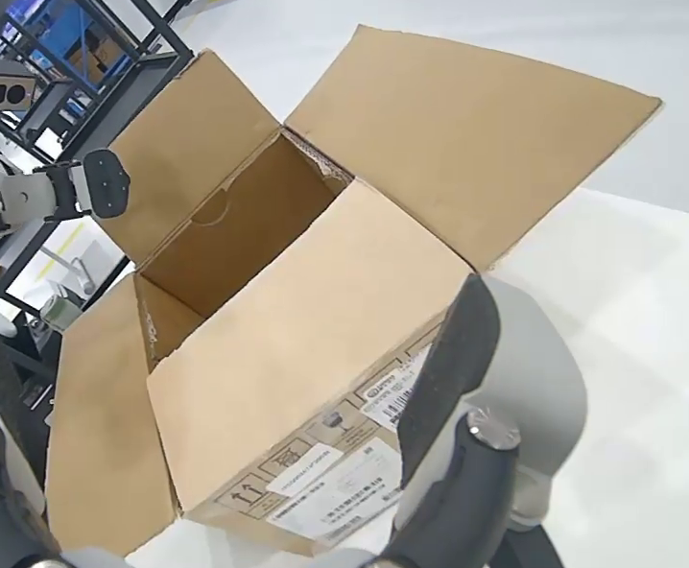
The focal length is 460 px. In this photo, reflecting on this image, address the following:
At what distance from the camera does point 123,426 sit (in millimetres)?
348

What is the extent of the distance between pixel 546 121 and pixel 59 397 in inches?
18.39

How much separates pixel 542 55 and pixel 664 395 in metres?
1.42

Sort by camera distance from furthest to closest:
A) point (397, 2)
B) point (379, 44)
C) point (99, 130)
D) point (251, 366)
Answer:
point (397, 2)
point (99, 130)
point (379, 44)
point (251, 366)

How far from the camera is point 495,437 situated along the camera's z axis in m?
0.08

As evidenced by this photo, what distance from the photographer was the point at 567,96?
285 mm

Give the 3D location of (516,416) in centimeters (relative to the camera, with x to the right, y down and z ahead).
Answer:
(2.8, 2.3, 8.7)

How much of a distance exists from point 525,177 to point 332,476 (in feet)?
0.72

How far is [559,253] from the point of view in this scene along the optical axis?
423 millimetres

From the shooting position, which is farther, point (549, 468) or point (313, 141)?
point (313, 141)

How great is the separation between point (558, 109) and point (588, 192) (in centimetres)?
17.7

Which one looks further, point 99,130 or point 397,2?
point 397,2

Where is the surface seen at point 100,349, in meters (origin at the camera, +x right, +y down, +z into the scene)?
(-0.244, 0.074, 0.429)

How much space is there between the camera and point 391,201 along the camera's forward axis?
32.4 cm

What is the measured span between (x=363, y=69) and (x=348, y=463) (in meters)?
0.33

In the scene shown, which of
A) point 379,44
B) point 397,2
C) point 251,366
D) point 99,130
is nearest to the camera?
point 251,366

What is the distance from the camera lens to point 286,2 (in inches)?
112.75

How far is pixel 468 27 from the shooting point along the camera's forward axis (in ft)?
5.72

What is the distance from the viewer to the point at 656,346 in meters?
0.35

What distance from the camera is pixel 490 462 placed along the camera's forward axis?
0.08 meters

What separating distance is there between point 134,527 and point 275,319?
0.17 metres

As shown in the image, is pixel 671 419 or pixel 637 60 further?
pixel 637 60

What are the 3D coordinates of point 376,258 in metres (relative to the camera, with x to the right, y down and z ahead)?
(0.018, -0.011, 0.306)
